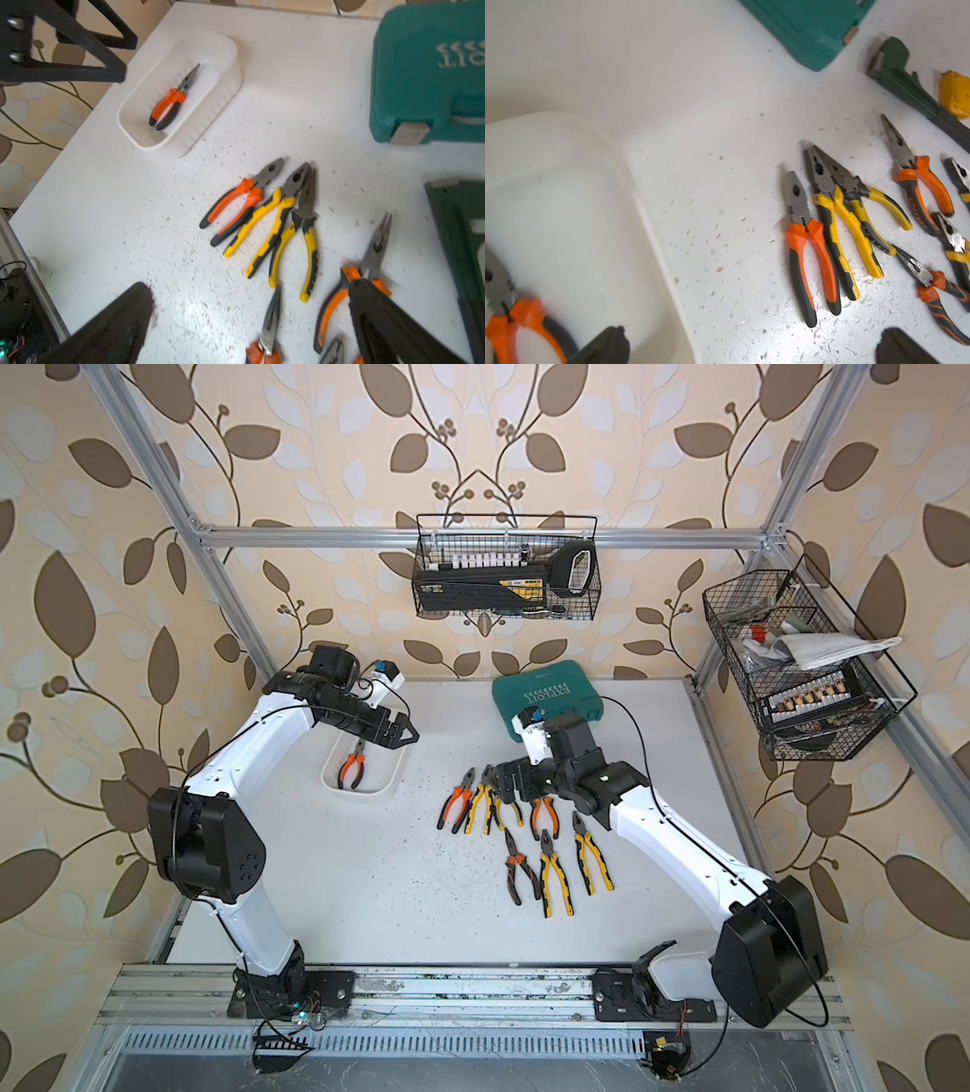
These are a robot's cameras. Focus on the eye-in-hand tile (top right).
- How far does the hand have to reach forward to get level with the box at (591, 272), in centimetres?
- Approx. 12.3 cm
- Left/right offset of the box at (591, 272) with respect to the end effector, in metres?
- Left 0.150 m
